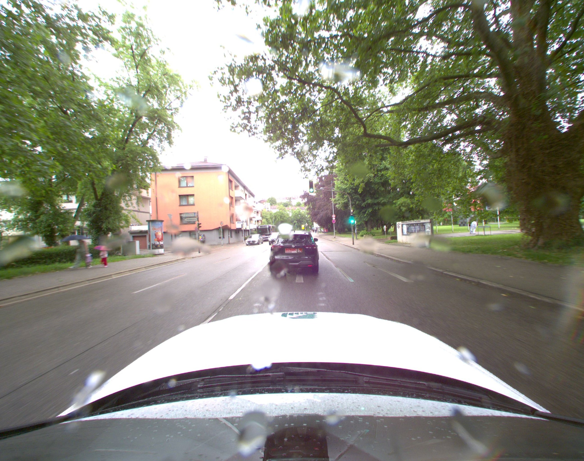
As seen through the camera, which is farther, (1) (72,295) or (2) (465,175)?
(2) (465,175)

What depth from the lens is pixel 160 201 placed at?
32.7 metres

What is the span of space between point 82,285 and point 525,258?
16006 mm

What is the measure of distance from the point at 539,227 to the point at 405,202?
17355mm

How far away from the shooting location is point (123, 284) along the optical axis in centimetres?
776

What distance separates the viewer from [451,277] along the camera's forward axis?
693cm

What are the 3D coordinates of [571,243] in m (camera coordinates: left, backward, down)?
(-10.06, -7.98, 0.53)

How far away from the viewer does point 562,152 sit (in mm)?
7941

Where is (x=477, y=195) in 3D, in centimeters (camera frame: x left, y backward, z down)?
(-1338, -1615, -248)

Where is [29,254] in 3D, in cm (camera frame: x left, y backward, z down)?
(1441, -1182, 137)

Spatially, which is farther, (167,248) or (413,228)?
(167,248)

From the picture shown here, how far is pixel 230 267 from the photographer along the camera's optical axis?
393 inches

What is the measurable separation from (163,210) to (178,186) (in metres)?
4.16

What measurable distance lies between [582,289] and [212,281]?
9.17 meters

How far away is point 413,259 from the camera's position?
10.1m

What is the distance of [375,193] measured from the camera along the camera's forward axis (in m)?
32.4

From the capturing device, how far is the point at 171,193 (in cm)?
3285

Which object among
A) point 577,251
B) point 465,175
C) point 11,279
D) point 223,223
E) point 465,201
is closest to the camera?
point 577,251

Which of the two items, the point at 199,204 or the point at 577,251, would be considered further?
the point at 199,204

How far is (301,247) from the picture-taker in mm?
7584

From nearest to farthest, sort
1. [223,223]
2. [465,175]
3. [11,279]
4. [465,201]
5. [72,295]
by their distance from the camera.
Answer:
[72,295] < [11,279] < [465,201] < [465,175] < [223,223]

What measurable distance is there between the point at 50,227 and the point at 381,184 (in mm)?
35304

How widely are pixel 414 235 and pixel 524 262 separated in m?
9.71
